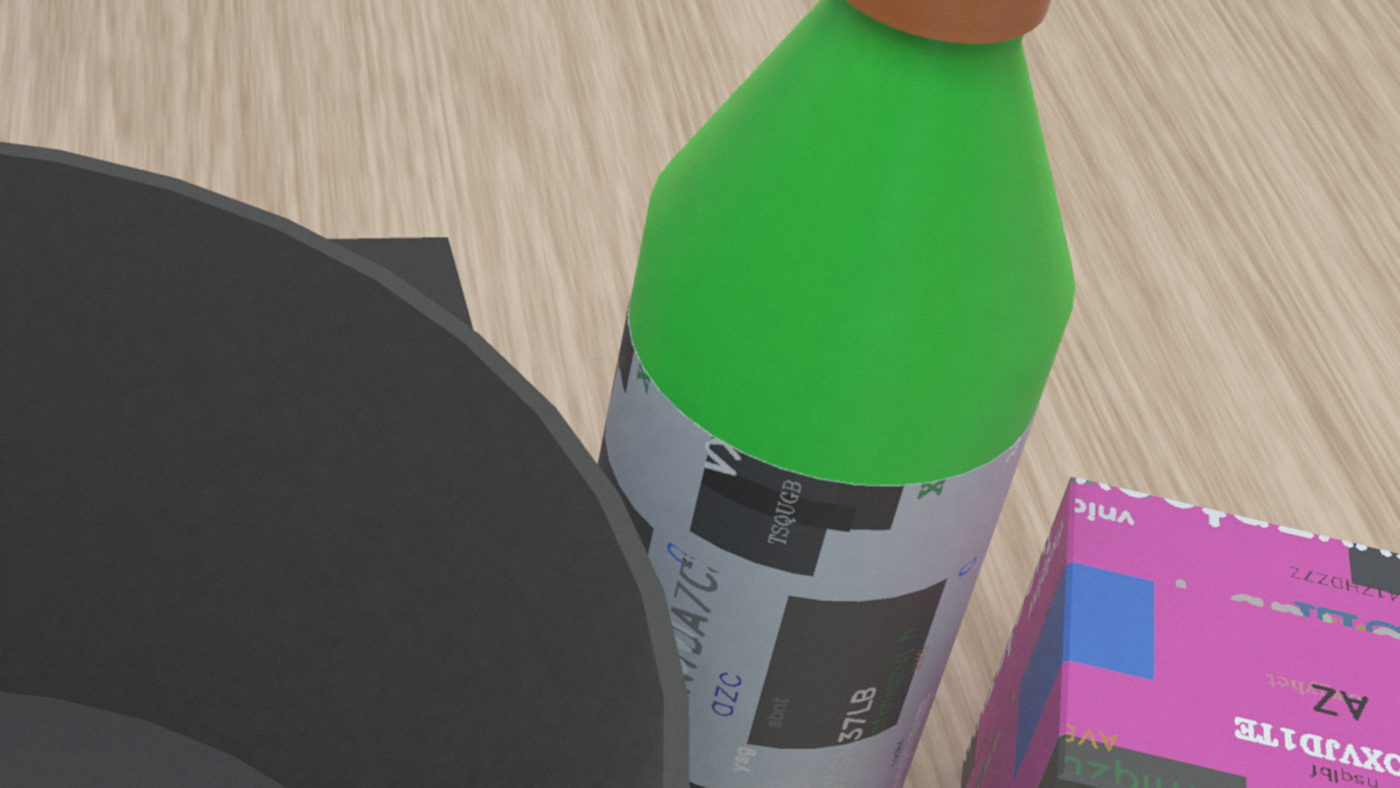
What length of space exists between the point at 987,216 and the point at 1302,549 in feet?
0.353

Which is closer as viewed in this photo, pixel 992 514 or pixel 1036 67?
pixel 992 514

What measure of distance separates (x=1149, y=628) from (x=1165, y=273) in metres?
0.219

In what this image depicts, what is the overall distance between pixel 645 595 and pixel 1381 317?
330 millimetres

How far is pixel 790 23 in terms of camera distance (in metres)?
0.611

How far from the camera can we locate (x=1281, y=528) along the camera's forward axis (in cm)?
37.2

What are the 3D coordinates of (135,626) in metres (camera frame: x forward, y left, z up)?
(0.376, 0.094, -0.039)

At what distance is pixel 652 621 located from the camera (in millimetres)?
273

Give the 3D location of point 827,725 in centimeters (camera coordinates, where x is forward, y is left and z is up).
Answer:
(34.1, -1.9, -5.0)

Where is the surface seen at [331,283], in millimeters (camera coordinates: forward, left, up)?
(318, 52, 15)

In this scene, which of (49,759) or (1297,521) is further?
(1297,521)

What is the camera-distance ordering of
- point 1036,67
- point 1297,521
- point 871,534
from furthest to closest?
1. point 1036,67
2. point 1297,521
3. point 871,534

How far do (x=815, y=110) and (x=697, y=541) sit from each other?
0.067 meters

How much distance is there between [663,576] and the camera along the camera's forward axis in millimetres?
330

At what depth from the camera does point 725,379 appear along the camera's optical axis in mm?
303

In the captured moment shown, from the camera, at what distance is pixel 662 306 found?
0.310m

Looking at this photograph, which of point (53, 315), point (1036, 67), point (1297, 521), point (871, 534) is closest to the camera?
point (871, 534)

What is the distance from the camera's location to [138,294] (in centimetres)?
33.3

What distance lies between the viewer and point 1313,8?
67.0 cm

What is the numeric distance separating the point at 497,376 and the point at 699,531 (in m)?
0.039

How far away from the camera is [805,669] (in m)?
0.331

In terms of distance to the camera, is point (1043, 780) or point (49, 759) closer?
point (1043, 780)

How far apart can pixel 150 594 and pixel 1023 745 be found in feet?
0.470
